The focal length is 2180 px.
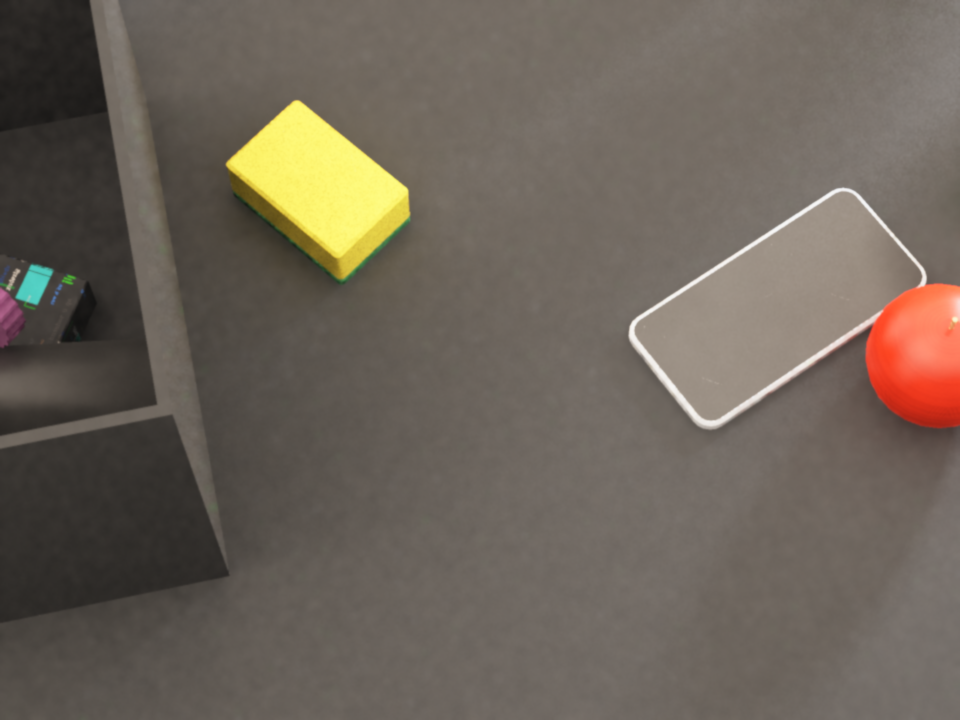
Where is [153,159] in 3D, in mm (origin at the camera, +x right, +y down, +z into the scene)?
(-183, -112, 1221)

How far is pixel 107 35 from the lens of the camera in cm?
103.3

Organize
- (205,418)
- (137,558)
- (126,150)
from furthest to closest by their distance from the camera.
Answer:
(205,418), (137,558), (126,150)

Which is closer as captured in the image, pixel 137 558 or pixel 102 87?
pixel 137 558

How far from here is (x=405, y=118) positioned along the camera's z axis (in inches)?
49.88

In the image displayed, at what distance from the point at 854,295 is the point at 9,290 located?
1.523 feet

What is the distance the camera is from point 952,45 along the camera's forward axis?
4.213 ft

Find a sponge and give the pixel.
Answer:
[319, 192]

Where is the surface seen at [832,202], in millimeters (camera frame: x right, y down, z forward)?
(199, -89, 1232)

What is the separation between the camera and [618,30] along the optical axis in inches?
50.81

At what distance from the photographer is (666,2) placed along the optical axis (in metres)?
1.298

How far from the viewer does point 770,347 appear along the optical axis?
1196mm

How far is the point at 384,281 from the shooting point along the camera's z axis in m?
1.224

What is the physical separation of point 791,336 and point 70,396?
0.391 m

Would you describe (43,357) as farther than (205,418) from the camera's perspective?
No

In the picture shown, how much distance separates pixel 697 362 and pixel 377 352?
0.578ft

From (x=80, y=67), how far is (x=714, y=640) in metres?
0.472

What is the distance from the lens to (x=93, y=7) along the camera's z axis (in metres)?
1.040
